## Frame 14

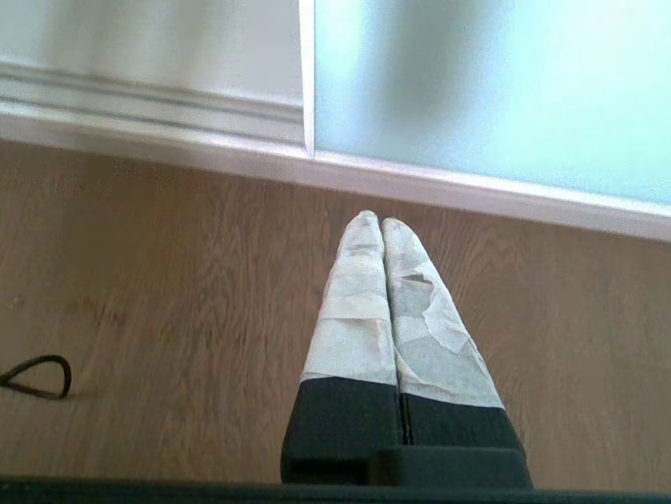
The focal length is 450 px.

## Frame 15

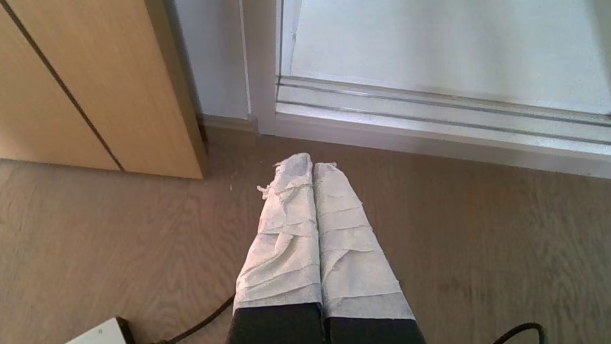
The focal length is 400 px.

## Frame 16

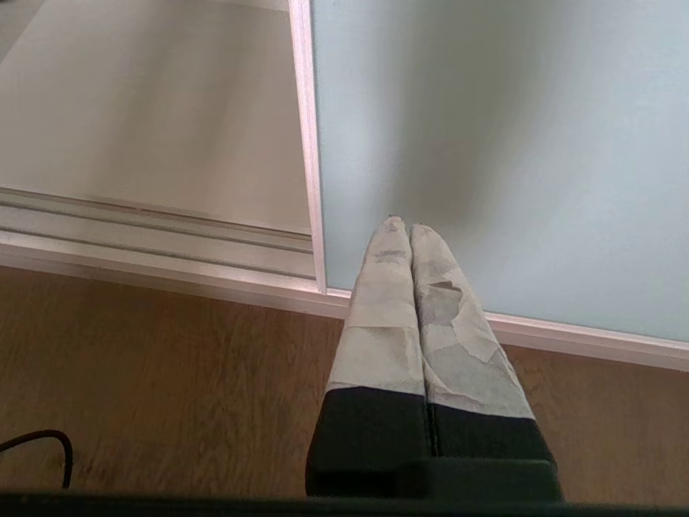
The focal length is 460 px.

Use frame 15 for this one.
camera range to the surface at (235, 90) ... 704 mm
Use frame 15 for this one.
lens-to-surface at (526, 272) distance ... 758 mm
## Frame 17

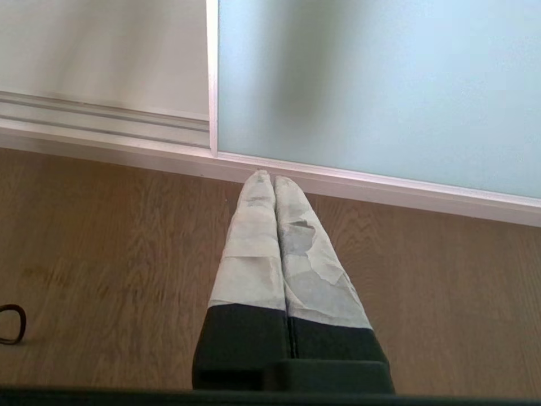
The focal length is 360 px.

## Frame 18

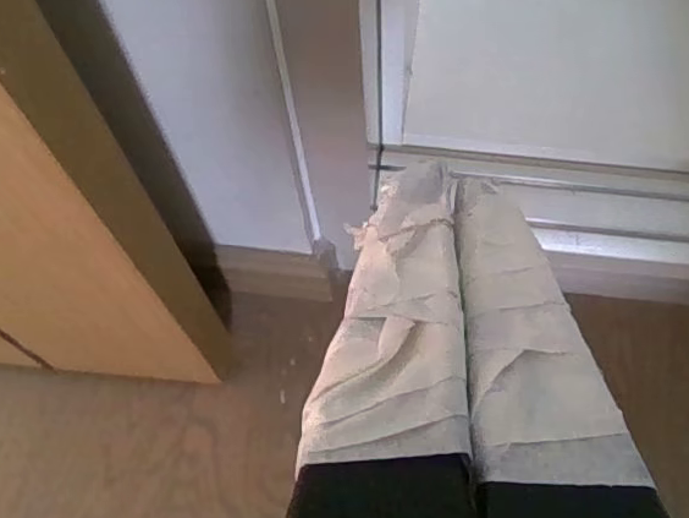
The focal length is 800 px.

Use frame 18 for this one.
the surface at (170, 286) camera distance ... 536 mm
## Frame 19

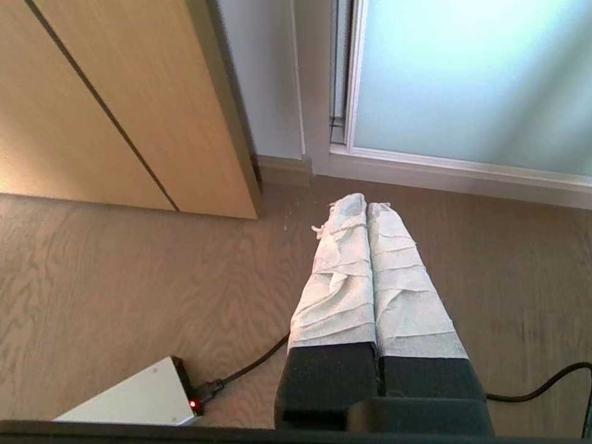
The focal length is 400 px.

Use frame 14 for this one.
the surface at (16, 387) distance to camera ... 640 mm
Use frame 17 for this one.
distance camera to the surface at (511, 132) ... 600 mm
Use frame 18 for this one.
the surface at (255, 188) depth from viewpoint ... 615 mm
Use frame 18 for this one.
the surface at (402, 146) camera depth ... 747 mm
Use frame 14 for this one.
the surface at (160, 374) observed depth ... 658 mm
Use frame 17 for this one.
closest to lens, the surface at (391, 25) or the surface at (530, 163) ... The surface at (391, 25)
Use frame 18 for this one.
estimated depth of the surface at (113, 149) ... 418 mm
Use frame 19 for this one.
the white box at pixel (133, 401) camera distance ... 625 mm
